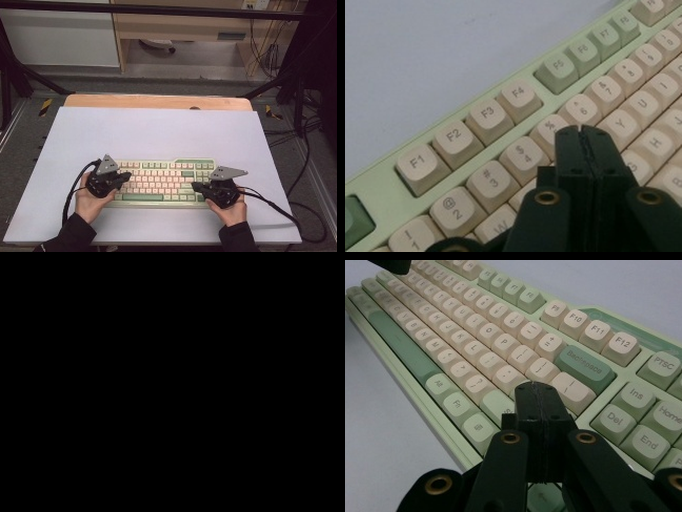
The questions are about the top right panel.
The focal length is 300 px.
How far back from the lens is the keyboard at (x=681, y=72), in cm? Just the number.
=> 16.0
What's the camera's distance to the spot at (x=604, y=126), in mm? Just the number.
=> 143
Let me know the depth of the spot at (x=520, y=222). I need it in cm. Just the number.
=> 6.3
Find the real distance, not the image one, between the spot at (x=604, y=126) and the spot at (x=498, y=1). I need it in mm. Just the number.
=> 167
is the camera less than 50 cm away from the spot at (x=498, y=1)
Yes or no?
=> yes
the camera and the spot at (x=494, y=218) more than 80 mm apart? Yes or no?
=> yes
